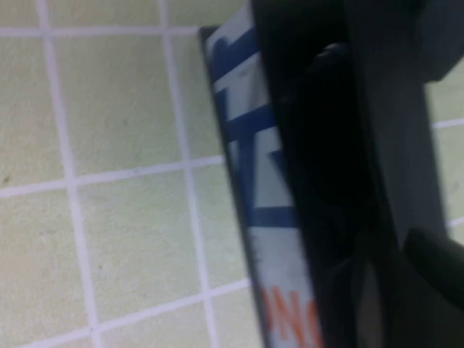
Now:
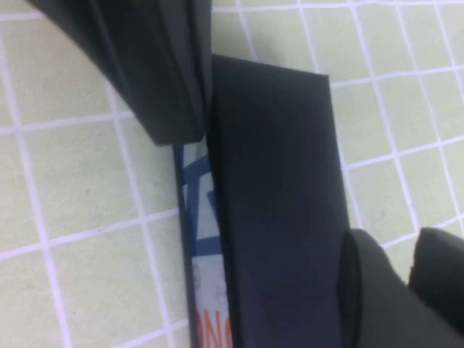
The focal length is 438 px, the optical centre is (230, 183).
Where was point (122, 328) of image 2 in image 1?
[155, 289]
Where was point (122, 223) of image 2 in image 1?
[163, 166]
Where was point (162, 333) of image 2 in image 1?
[200, 299]
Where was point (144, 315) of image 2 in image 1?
[180, 276]
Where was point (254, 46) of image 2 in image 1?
out of view
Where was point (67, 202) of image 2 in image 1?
[99, 133]
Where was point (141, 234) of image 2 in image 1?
[184, 182]
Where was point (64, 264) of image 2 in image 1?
[92, 208]
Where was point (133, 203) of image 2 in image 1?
[178, 143]
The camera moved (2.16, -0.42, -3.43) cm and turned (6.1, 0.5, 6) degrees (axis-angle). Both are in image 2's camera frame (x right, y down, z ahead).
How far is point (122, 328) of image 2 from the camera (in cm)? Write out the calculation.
Same point in image 1: (155, 289)
Lens distortion: small
Corrected for the turn = (155, 289) rotated by (-6.1, -0.5, -6) degrees = (163, 348)
Parallax in x = 163 − 122 = 41 px
Pixels from centre = 163 − 230 = -67 px
Depth = (focal length × move right − pixels from centre × move ahead) / parallax = (438 × 2.16 − (-67) × (-3.43)) / 41 = (946.08 − 229.81) / 41 = 716.27 / 41 = 17.5 cm
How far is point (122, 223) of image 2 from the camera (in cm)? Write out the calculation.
Same point in image 1: (163, 166)
Lens distortion: small
Corrected for the turn = (163, 166) rotated by (-6.1, -0.5, -6) degrees = (160, 220)
Parallax in x = 160 − 122 = 38 px
Pixels from centre = 160 − 230 = -70 px
Depth = (focal length × move right − pixels from centre × move ahead) / parallax = (438 × 2.16 − (-70) × (-3.43)) / 38 = (946.08 − 240.1) / 38 = 705.98 / 38 = 18.6 cm
